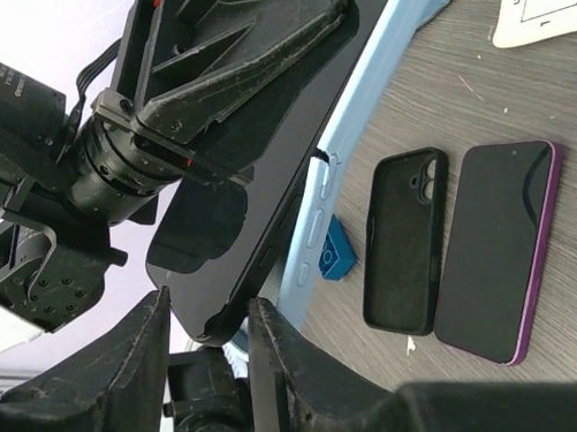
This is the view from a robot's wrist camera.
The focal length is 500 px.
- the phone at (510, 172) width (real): 2.7 in
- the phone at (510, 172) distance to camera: 13.0 in
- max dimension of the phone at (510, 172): 5.7 in
